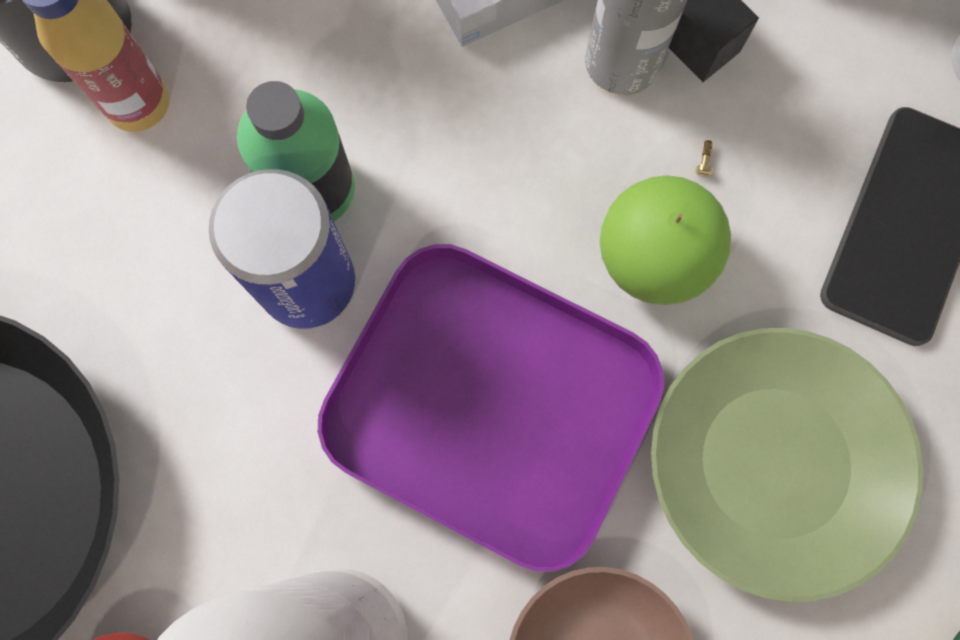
the plate at <787, 464> camera range ... 592 mm
the bolt at <705, 161> depth from viewpoint ... 633 mm
the spot at <510, 522> distance to camera ... 584 mm
